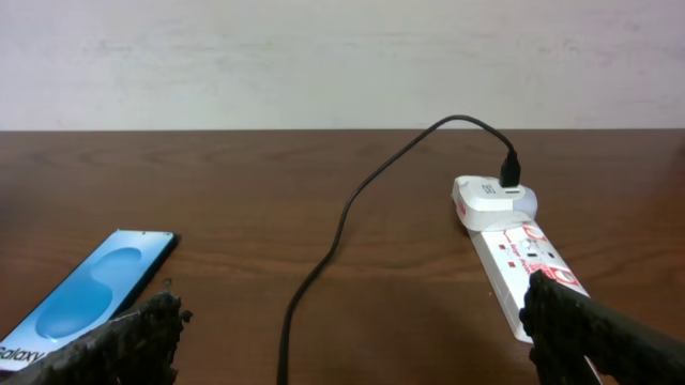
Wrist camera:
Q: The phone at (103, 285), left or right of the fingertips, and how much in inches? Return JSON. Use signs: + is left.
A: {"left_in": 8.2}
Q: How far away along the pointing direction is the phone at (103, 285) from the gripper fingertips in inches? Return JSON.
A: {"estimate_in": 6.6}
